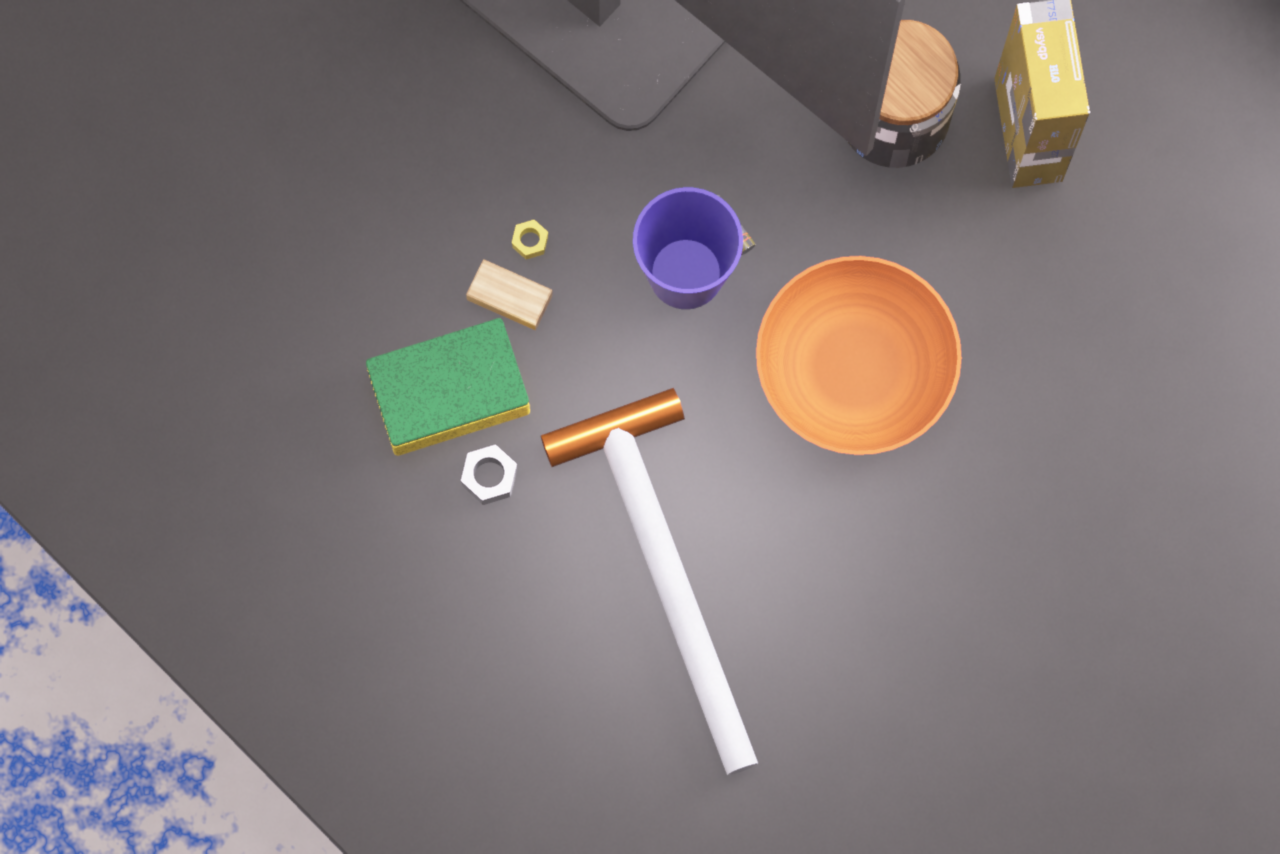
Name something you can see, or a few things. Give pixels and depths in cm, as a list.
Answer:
- hammer [660, 553]: 276.7 cm
- nut [484, 458]: 279.3 cm

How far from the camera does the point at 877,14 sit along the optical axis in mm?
2471

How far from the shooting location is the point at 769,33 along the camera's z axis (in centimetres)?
267.6

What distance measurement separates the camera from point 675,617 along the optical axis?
9.049 ft

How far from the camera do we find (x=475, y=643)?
2776 millimetres

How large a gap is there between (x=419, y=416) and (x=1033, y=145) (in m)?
0.515

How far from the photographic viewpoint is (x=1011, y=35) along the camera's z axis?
2763 mm

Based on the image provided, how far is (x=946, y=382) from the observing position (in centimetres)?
279.8

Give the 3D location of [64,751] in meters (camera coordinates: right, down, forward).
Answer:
(-0.591, 0.333, 3.703)

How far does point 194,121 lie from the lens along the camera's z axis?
2.873 m

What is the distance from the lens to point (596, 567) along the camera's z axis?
9.155 feet

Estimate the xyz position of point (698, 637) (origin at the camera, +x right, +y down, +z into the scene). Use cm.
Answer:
(4.5, 16.1, 275.3)

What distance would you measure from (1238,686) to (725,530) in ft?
1.353

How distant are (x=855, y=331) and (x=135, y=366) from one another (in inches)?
22.27

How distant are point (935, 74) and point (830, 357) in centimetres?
23.8
